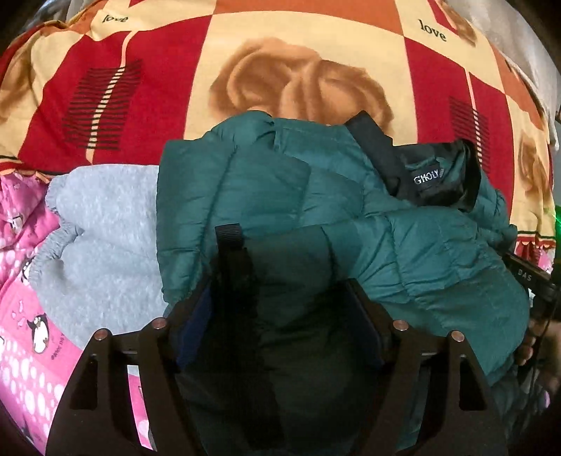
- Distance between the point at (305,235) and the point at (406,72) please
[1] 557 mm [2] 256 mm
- 2
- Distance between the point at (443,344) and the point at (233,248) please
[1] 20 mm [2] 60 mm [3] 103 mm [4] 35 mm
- 3
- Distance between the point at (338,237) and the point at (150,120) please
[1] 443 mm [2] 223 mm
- 2
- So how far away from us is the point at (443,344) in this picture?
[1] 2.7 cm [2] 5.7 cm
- 2
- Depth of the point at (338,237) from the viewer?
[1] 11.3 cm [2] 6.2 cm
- 1
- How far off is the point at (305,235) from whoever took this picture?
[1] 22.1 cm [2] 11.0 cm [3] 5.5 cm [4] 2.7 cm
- 2
